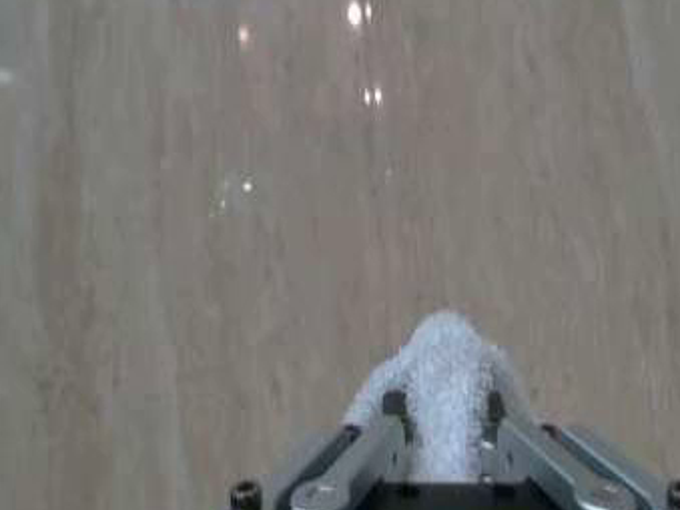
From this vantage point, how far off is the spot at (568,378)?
28.9cm
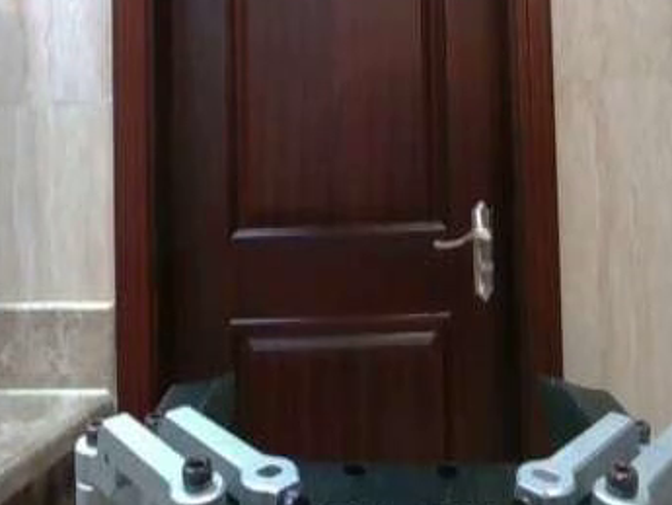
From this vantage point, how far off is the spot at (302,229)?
130.6cm
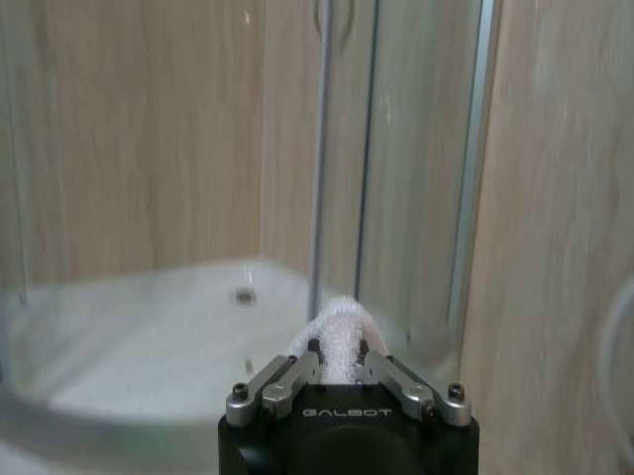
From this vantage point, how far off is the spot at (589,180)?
54.2cm
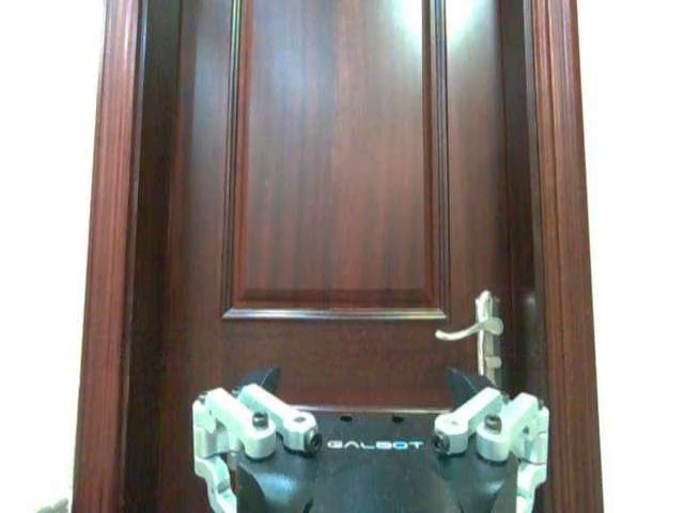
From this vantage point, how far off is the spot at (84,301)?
60.2cm
